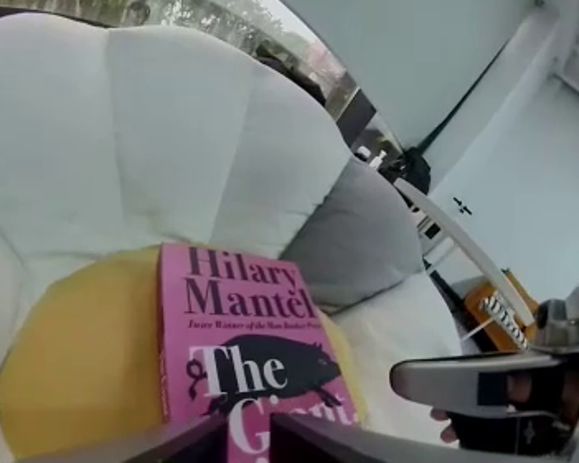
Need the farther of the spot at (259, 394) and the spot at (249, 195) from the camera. The spot at (249, 195)
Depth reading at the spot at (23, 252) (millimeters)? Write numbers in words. One hundred sixty millimetres
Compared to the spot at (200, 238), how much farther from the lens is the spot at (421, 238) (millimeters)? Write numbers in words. Two thousand thirty-two millimetres
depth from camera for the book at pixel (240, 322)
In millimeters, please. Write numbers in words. One hundred ninety-seven millimetres
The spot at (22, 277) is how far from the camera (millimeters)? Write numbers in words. One hundred forty-five millimetres
